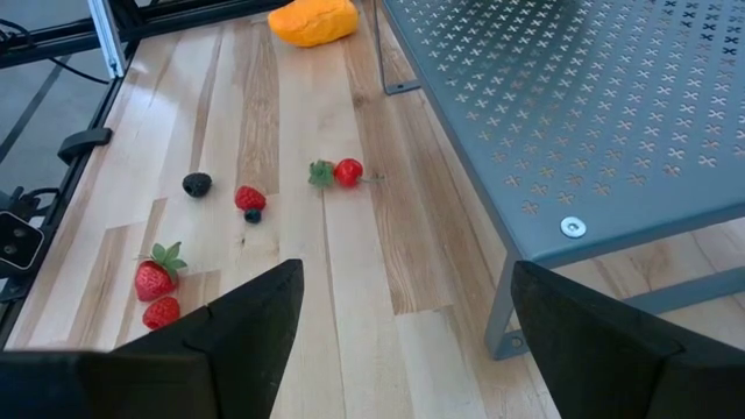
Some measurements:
To line up with the small red fruit @ (156, 277), the gripper must shift left.
The forward offset of the small red fruit @ (156, 277) from the gripper's fingertips along the approach axis is 16.4 cm.
